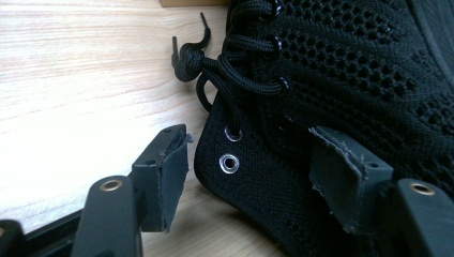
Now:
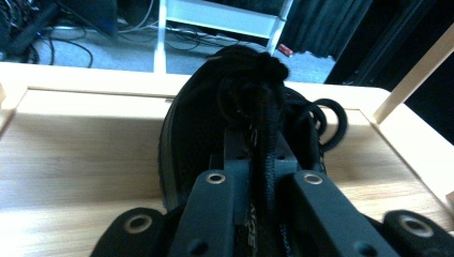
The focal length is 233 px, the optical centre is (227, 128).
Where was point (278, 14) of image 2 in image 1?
out of view
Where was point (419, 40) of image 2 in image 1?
out of view
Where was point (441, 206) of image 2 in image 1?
out of view
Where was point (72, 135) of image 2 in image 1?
out of view
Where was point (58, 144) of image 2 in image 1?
out of view
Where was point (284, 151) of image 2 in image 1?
on the gripper
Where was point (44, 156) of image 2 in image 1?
out of view
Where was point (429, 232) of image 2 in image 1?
on the gripper
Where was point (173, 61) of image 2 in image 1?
out of view
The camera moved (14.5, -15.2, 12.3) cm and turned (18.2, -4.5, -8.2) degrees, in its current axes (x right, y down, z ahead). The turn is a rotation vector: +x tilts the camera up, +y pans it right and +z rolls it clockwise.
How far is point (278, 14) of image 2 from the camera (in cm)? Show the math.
In image 1: out of view, so can't triangulate
Depth by eye ≈ 147.1 cm
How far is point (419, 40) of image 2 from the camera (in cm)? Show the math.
In image 1: out of view, so can't triangulate
Depth by eye ≈ 100.9 cm
